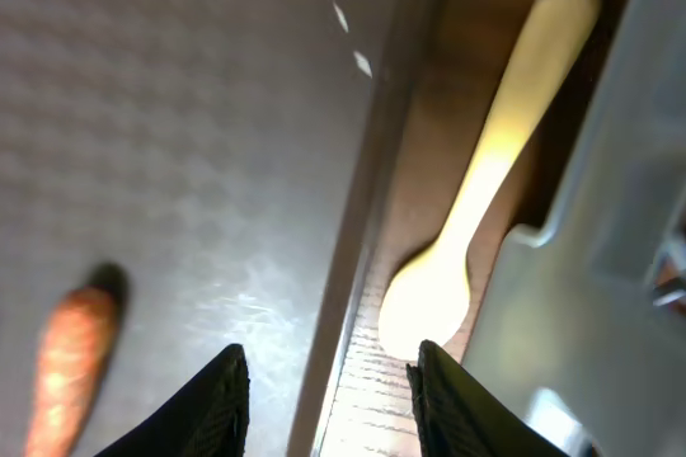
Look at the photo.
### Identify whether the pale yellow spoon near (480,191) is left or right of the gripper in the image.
Pretty sure it's right.

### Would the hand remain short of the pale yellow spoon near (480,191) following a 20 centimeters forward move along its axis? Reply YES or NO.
NO

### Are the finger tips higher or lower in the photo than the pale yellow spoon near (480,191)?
In the photo, the finger tips appear lower than the pale yellow spoon near (480,191).

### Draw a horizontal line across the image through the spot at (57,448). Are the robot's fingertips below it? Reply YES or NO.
NO.

